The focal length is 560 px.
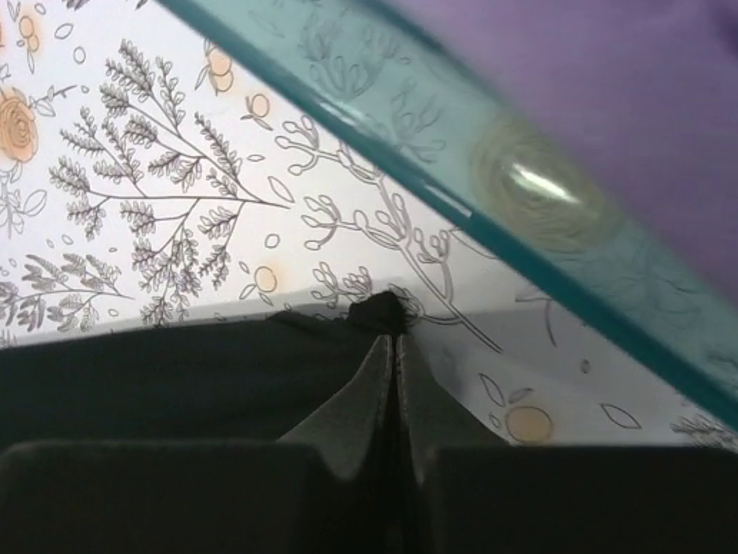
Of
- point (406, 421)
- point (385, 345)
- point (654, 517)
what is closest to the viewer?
point (654, 517)

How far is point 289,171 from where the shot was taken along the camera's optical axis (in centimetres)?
17.1

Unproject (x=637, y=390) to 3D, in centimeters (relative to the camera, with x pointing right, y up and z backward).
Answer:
(6.5, -2.7, -13.2)

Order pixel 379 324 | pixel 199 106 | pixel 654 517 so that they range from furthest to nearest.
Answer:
1. pixel 199 106
2. pixel 379 324
3. pixel 654 517

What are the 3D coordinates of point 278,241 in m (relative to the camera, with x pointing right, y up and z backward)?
(-0.029, 0.011, -0.180)

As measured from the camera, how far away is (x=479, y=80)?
52 mm

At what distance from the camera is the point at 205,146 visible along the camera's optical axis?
0.19m

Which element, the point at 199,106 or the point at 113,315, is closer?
the point at 199,106

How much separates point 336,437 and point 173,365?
0.15 m

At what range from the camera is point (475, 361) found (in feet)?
0.50

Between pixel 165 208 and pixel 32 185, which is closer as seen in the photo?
pixel 165 208

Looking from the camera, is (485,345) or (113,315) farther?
(113,315)

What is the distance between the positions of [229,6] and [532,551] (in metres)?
0.07

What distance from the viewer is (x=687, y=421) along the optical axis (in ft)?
0.42

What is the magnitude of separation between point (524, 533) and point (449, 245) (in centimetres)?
12.1

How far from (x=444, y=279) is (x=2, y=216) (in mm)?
218

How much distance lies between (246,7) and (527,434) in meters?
0.13

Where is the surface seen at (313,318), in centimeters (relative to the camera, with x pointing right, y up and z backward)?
(-1.7, -1.3, -17.8)

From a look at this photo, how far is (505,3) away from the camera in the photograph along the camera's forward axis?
4.9cm

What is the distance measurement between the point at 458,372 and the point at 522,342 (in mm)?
22

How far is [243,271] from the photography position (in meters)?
0.19

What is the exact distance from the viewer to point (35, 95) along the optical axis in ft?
0.75

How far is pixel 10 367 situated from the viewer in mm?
286
